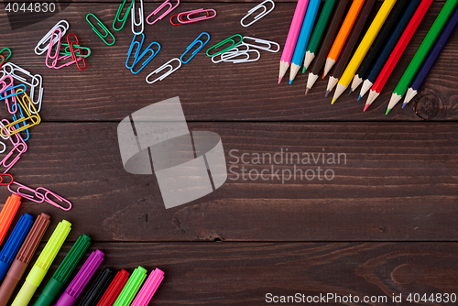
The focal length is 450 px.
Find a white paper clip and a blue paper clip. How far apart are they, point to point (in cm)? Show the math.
White paper clip: pixel (262, 44), depth ≈ 30.3 cm
Blue paper clip: pixel (23, 123), depth ≈ 30.4 cm
Difference in the image plane ≈ 17.0 cm
Depth difference = 30.4 - 30.3 = 0.1 cm
Distance = √(difference in the image plane² + depth difference²) = √(17.0² + 0.1²) = 17.0 cm
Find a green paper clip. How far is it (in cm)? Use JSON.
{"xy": [224, 42], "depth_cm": 30.2}
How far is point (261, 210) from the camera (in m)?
0.304
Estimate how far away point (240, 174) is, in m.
0.304
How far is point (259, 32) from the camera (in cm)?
30.2
